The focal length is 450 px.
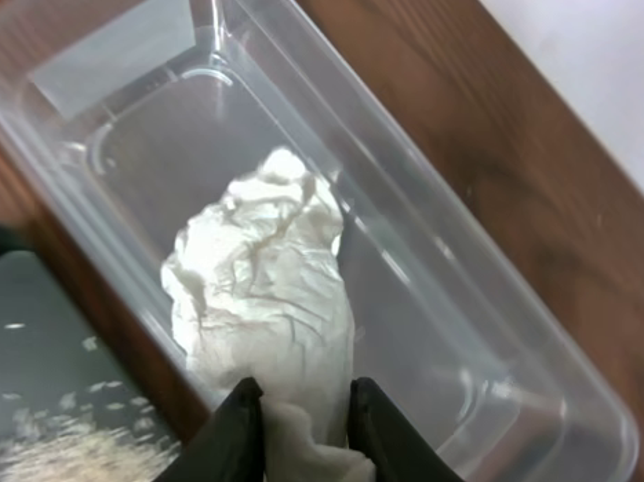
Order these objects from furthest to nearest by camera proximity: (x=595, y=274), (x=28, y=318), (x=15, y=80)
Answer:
(x=595, y=274)
(x=15, y=80)
(x=28, y=318)

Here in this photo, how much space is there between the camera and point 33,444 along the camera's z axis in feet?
0.788

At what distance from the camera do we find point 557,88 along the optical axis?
353 millimetres

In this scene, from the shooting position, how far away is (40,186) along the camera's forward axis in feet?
0.872

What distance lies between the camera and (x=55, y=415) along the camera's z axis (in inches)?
9.65

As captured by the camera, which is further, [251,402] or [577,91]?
[577,91]

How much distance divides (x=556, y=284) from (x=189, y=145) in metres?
0.273

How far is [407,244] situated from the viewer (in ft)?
1.006

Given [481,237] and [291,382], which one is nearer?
[291,382]

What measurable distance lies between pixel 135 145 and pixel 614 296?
1.154ft

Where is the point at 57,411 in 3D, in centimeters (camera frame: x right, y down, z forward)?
(-15.1, 9.7, 24.5)

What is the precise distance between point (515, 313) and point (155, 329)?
240 mm

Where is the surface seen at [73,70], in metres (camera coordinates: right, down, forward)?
(-0.160, -0.110, 0.281)

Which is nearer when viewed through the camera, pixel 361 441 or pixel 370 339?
pixel 361 441

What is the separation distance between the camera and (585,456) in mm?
303

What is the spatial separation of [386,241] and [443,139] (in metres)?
0.089

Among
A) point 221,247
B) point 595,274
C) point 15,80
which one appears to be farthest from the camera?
point 595,274

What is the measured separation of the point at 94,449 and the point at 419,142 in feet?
0.931

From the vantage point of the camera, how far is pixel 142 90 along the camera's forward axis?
0.938 feet

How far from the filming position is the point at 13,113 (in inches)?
10.62

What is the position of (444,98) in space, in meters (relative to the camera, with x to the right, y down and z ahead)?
(0.089, -0.104, 0.332)

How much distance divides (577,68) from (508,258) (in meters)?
0.147

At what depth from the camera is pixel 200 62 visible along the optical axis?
0.297 m
